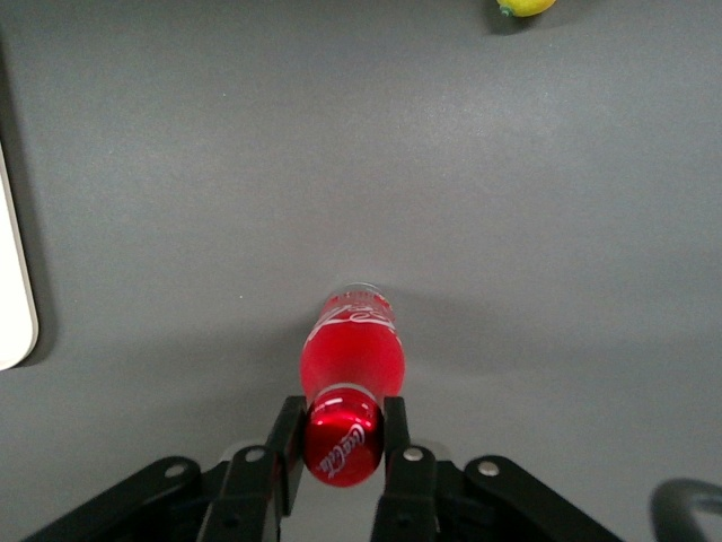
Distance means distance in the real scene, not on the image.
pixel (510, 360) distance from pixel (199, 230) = 23.9 centimeters
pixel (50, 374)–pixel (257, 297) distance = 16.6 centimeters
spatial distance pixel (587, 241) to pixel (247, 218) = 23.7 centimeters
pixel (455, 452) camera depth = 31.9 centimeters
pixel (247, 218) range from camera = 30.3 centimeters
